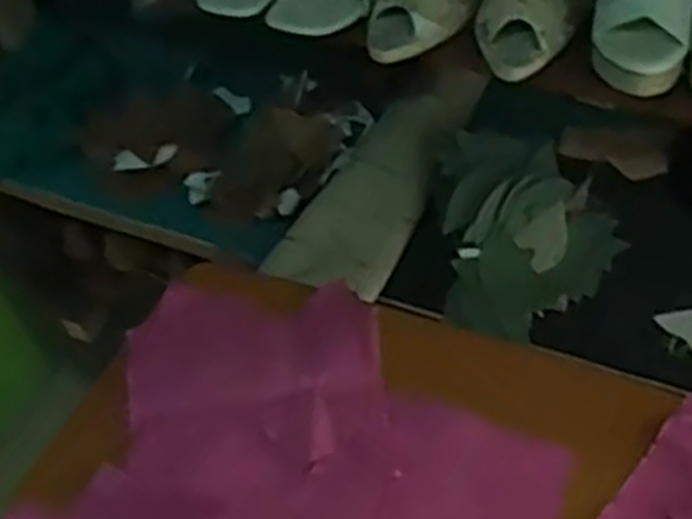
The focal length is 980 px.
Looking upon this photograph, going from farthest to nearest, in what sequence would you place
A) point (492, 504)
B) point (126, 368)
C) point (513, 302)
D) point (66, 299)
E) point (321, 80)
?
point (66, 299)
point (321, 80)
point (513, 302)
point (126, 368)
point (492, 504)

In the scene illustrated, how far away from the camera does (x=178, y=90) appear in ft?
4.02

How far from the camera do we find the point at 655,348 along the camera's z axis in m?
0.95

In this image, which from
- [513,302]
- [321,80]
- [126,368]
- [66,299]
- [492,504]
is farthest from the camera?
[66,299]

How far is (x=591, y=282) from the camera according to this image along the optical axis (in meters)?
0.99

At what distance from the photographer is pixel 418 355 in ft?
2.86

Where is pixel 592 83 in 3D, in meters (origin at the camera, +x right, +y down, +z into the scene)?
(0.224, -0.159, 0.872)

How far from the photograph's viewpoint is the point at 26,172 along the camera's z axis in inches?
46.64

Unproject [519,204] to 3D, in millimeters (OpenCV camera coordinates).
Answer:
(179, -57, 996)

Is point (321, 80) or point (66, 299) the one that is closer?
point (321, 80)

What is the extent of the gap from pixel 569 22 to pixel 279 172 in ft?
1.22

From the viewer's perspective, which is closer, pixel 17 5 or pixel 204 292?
pixel 204 292

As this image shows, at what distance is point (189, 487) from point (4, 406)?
798 millimetres

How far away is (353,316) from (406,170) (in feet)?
0.79

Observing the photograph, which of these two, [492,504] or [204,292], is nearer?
[492,504]

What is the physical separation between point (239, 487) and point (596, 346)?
384mm

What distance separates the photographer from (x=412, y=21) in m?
0.85

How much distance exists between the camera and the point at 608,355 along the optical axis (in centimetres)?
96.0

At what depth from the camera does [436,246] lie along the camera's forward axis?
1008mm

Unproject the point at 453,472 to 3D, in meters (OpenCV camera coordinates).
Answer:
(0.086, 0.170, 0.783)

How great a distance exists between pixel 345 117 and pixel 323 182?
113 mm

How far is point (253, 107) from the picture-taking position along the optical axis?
1216mm

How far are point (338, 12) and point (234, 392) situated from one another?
0.37m
